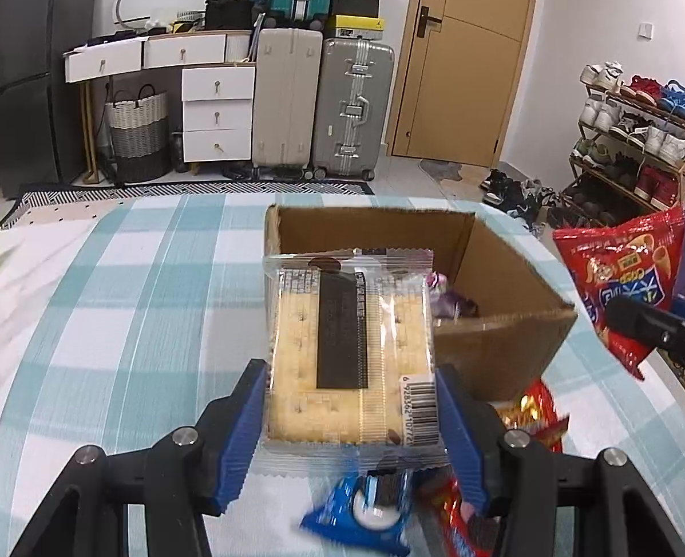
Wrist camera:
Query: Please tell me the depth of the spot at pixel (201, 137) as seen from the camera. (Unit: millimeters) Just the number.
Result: 1991
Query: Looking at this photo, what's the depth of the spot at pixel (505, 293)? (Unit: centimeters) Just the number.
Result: 34.4
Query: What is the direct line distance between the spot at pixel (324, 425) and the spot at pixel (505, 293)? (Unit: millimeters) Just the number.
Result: 293
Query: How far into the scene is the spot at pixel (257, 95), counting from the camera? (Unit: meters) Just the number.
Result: 1.885
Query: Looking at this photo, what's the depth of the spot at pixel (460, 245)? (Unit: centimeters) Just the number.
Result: 41.6
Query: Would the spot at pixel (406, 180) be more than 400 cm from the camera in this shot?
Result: Nope
